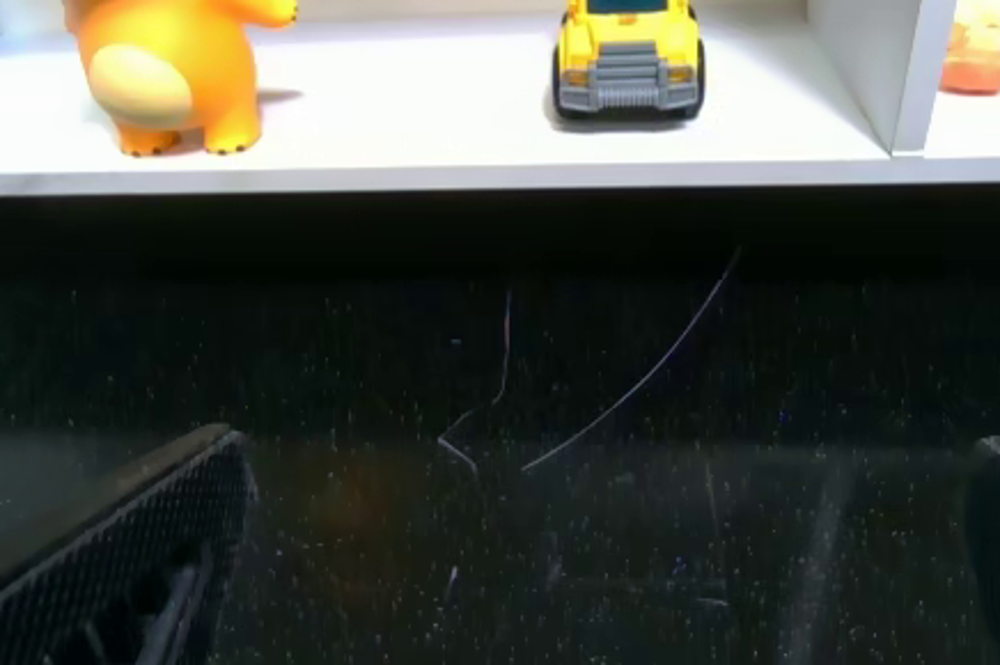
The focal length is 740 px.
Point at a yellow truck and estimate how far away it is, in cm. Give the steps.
Location: (629, 24)
Endpoints: (563, 17), (696, 17)
Apparent span = 696 − 563 = 133 px
Physical span ≈ 5.7 cm
Depth = focal length × physical span ÷ apparent span = 740 × 5.7 ÷ 133 = 31.7 cm
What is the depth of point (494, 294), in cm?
38.6
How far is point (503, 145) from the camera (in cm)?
32.3
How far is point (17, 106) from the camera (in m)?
0.39
